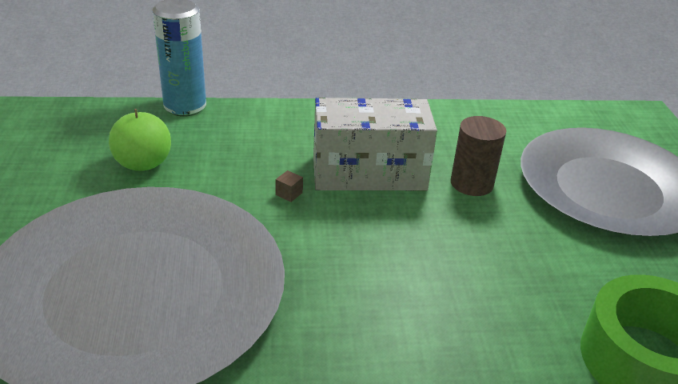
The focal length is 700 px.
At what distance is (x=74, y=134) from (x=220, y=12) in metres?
1.97

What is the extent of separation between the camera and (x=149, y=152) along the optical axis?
74.1 centimetres

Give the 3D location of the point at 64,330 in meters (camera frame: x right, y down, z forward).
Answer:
(-0.229, 0.115, 0.583)

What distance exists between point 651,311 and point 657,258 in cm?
10.7

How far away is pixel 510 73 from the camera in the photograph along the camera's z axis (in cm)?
240.3

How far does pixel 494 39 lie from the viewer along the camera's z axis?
2616mm

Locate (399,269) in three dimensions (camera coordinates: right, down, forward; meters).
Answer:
(0.058, 0.074, 0.668)

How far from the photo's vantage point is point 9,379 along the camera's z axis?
52.6cm

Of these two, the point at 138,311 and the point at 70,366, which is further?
the point at 138,311

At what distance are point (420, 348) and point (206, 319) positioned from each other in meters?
0.18

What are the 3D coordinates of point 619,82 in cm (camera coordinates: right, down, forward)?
(95.7, -37.5, 239.0)

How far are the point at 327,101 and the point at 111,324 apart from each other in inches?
12.74

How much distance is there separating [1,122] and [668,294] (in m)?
0.74

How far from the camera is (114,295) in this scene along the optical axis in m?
0.62

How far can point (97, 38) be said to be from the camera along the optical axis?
2458 mm

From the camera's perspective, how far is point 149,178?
2.503 feet

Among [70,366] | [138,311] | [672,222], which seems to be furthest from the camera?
[672,222]

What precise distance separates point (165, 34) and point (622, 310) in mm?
561

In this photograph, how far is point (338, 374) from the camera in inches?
22.26

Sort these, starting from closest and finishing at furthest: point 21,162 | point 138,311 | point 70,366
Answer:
point 70,366, point 138,311, point 21,162

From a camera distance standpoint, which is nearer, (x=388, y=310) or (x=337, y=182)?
(x=388, y=310)

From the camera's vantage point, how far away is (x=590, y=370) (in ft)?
1.90

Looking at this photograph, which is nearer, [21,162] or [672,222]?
[672,222]
